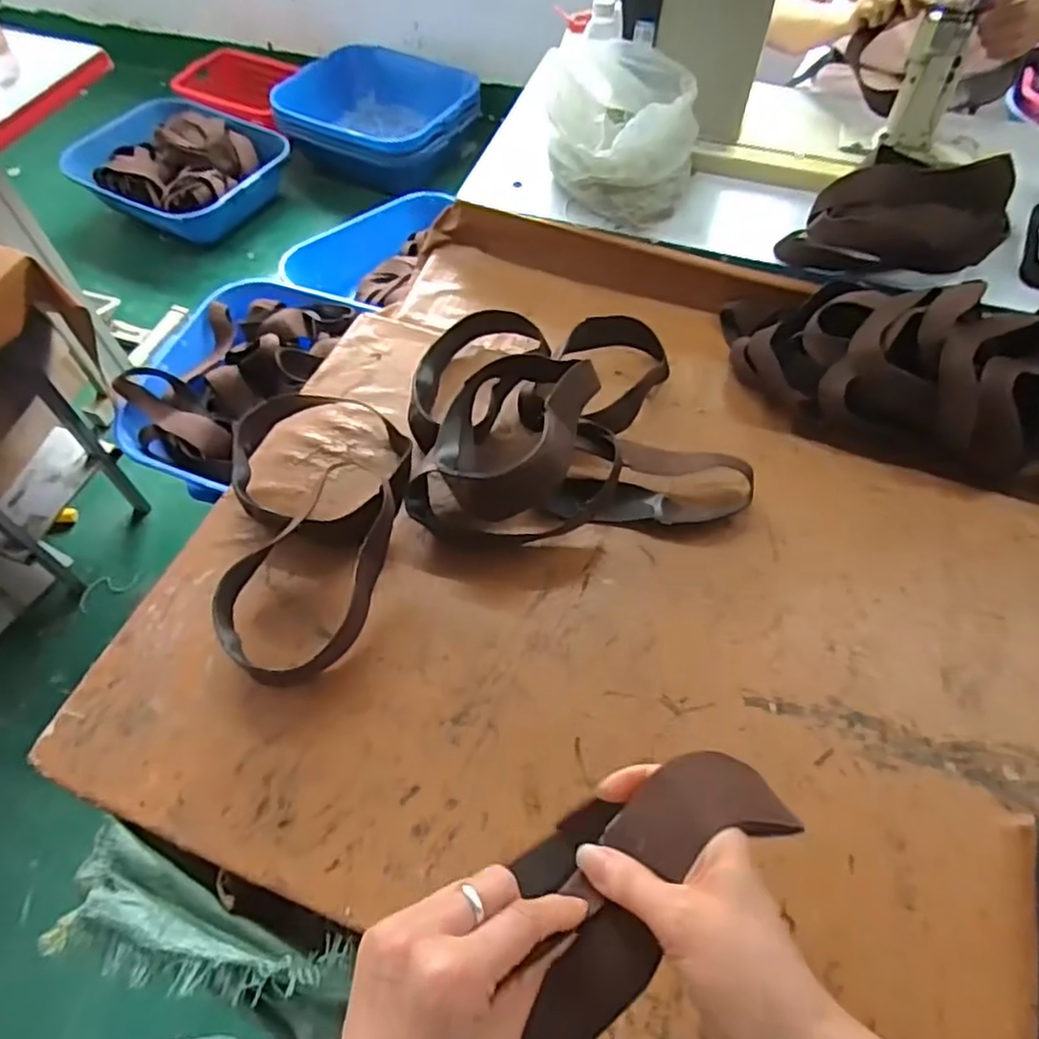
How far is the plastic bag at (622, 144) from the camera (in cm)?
100.4
